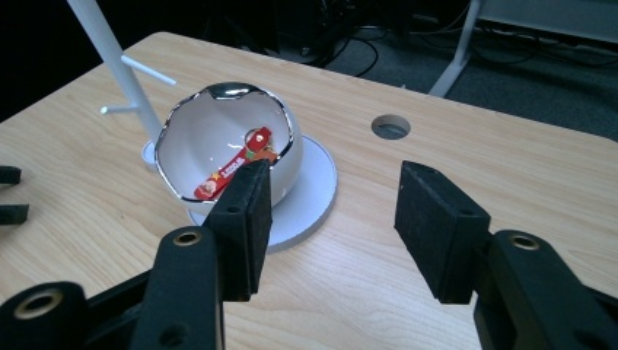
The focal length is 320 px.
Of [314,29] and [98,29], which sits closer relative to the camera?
[98,29]

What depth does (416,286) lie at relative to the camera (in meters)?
0.28

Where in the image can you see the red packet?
[225,174]

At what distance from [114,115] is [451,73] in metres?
1.44

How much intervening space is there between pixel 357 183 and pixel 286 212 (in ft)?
0.29

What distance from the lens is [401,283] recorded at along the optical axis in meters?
0.28

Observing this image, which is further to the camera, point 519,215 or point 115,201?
point 115,201

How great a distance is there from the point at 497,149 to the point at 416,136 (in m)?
0.09

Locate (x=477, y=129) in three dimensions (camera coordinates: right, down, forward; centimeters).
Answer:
(21.1, -5.7, 39.4)

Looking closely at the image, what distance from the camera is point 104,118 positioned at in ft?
1.57

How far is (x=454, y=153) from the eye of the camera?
370mm

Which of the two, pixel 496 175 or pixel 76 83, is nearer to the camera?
pixel 496 175

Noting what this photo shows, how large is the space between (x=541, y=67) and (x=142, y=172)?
6.026 feet

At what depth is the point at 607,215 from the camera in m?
0.30

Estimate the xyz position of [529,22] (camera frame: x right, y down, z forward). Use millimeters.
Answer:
(922, -633, 1309)

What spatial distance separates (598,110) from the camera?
1.32 metres

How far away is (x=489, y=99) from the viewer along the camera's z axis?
1408mm

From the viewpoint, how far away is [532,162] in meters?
0.35

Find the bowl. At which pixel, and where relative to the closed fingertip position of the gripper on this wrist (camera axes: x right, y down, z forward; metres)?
(212,143), offset (-0.115, -0.041, 0.236)
